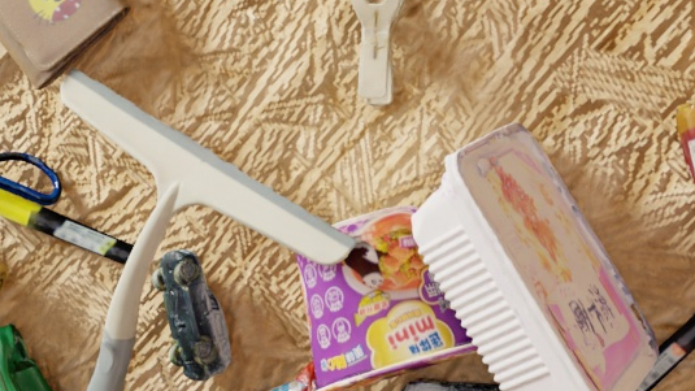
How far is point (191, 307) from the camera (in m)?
0.787
